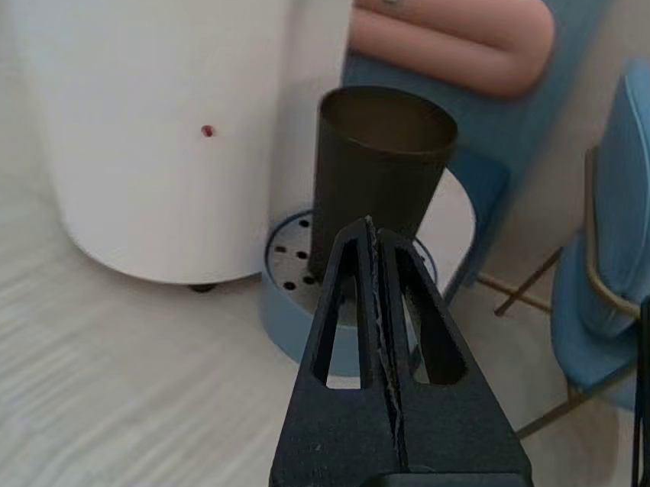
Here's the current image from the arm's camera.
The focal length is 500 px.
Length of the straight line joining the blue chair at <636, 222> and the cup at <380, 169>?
0.563 m
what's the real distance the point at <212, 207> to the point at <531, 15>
0.971 m
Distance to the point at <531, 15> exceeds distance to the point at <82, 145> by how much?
0.730 m
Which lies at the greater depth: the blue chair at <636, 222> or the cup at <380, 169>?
The blue chair
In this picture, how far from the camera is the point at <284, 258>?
0.336 m
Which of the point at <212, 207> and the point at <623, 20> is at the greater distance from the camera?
The point at <623, 20>
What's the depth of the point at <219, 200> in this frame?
0.310 m
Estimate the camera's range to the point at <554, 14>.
1.027 m
